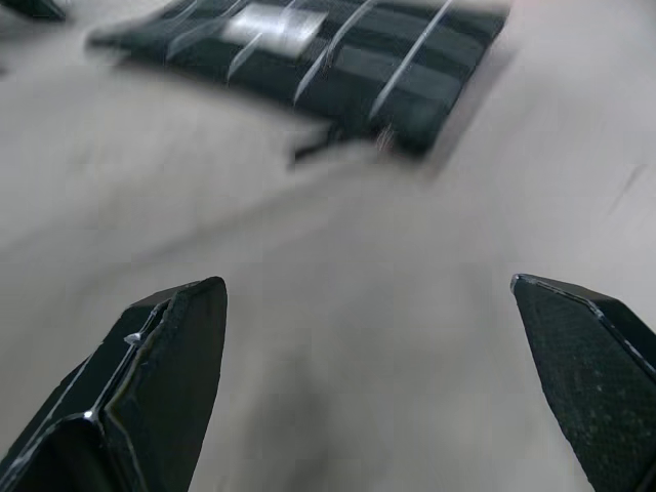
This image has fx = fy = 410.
> depth of the point at (369,380)
[inches] A rough figure will do.
5
> depth of the point at (403,189)
[inches] A rough figure will do.
7
> depth of the pouch at pixel (306,51)
[inches] A rough figure will do.
8
> depth of the point at (437,207)
[inches] A rough figure will do.
6
> depth of the point at (129,58)
[inches] A rough figure will do.
10
